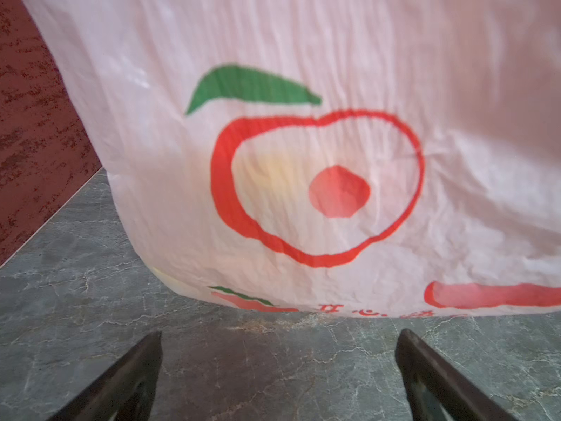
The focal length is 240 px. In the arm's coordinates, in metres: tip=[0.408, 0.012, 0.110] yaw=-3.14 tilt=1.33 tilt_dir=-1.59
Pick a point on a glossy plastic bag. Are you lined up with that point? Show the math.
Glossy plastic bag: at (355, 158)
Going straight down, the gripper lands at: (263, 410)
Error right in the picture ≈ 0.013 m
Error up in the picture ≈ 0.015 m
Picture right, in the arm's axes = (cos(yaw), sin(yaw)) = (cos(-3.14), sin(-3.14)) = (-1.000, -0.002)
Picture up, in the arm's axes = (-sin(yaw), cos(yaw)) = (0.002, -1.000)
Move = error right × picture right + error up × picture up = 0.013 × (-1.000, -0.002) + 0.015 × (0.002, -1.000) = (-0.013, -0.015) m
New position = tip + move = (0.408, 0.012) + (-0.013, -0.015) = (0.395, -0.003) m
Length of the move = √((-0.013)² + (-0.015)²) = 0.01985 m
Lined up (within 0.02 m)? 0.01985 < 0.02, so yes
